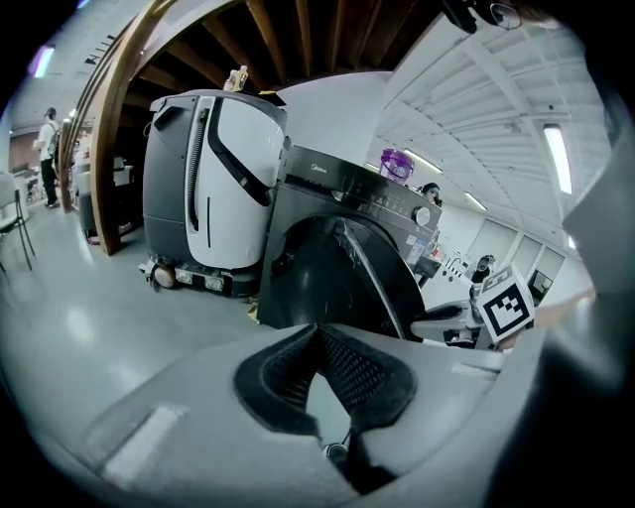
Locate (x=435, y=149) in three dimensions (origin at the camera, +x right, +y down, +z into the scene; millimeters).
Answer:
(2665, -2340, 2460)

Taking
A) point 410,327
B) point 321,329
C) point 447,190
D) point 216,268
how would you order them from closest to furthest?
1. point 321,329
2. point 410,327
3. point 216,268
4. point 447,190

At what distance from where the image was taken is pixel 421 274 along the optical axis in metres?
1.043

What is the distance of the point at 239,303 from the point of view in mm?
842

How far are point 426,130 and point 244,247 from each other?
12.012 ft

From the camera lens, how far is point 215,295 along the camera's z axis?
2.696 feet

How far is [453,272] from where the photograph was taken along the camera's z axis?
226.1cm

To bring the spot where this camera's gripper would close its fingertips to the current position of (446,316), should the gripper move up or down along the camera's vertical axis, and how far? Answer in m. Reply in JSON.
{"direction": "down", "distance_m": 0.058}

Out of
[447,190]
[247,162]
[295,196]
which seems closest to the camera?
[295,196]

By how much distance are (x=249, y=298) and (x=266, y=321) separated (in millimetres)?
235

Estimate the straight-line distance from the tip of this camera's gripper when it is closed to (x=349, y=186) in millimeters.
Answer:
428

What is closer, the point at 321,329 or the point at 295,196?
the point at 321,329

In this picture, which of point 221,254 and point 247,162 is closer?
point 247,162

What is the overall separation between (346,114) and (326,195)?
1.854 m

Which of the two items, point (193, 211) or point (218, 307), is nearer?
point (193, 211)

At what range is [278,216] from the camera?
493 mm

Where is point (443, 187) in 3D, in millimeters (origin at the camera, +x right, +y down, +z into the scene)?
(4011, -2097, 3722)

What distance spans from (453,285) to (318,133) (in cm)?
324.3

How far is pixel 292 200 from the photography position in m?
0.468

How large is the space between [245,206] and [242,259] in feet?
0.916

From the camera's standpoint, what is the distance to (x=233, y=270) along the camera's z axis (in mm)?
765

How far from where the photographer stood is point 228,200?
22.64 inches

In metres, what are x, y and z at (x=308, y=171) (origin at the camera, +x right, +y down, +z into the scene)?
(-0.027, -0.252, 0.429)

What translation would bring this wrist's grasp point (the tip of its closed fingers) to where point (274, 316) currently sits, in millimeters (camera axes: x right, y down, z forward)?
(-223, 267, 602)

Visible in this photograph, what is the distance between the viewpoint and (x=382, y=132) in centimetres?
291.0

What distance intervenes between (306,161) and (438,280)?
10.250 feet

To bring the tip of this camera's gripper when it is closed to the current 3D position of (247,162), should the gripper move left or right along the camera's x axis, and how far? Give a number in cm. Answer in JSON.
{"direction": "left", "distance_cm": 29.8}
